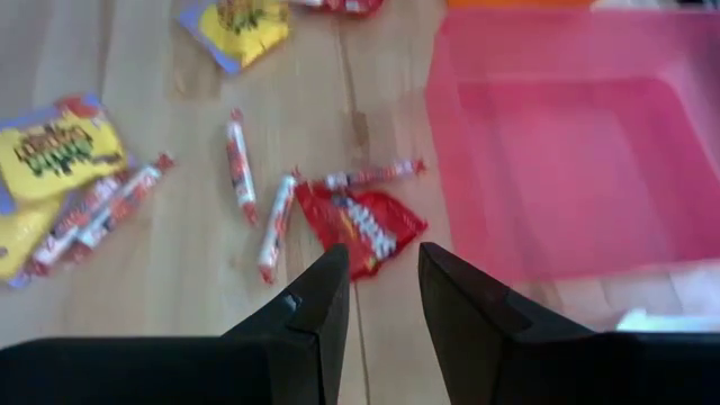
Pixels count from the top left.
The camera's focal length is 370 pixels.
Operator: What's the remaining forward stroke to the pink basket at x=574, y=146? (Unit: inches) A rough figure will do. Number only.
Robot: 8
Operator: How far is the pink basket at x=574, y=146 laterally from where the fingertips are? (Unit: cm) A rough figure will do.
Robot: right by 17
